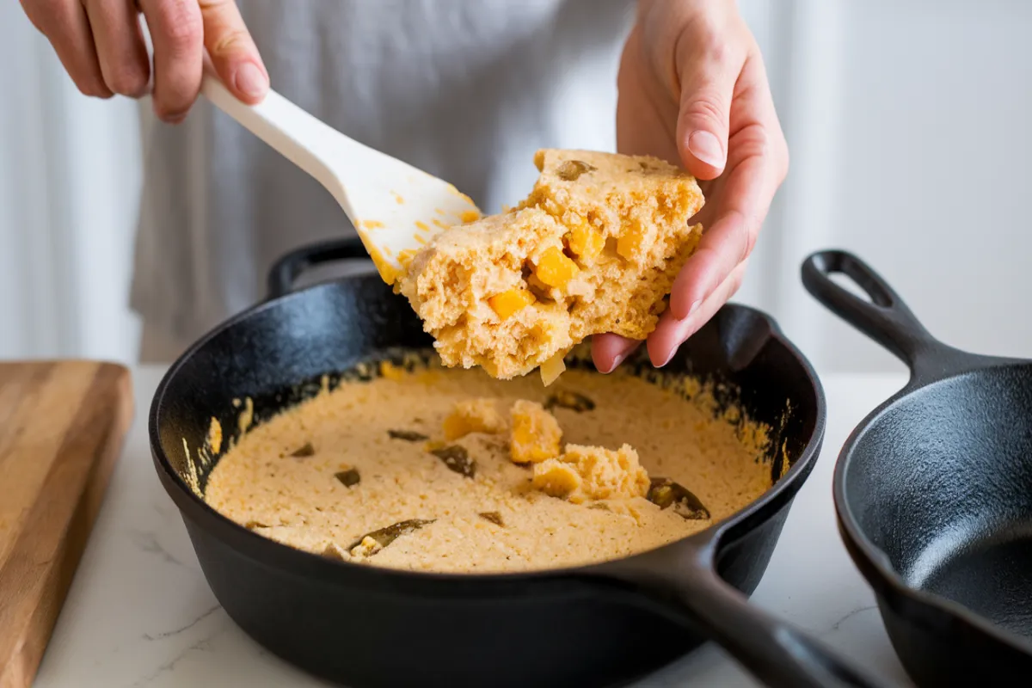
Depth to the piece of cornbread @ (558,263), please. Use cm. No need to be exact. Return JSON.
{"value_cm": 60}
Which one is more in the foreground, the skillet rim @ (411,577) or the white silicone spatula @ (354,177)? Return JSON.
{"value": "skillet rim"}
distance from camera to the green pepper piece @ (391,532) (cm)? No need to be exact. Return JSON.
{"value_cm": 62}
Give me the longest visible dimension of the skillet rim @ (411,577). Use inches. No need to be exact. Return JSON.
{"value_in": 9}
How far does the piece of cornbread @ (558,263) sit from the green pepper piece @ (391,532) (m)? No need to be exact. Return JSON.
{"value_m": 0.13}
